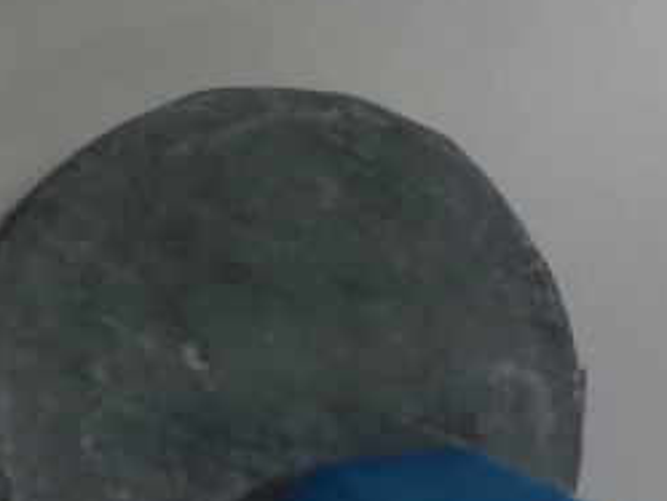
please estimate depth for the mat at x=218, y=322 6.0 in
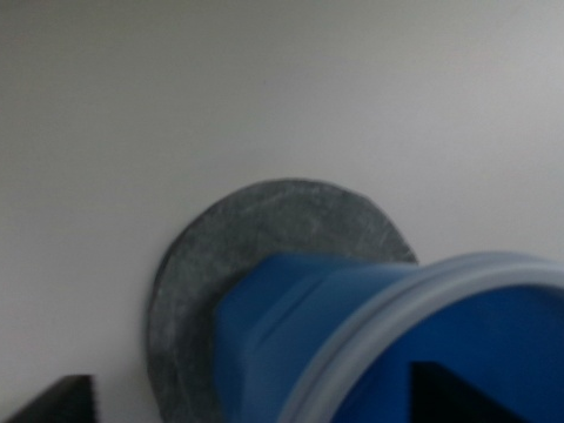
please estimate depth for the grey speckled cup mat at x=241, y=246 6.4 in
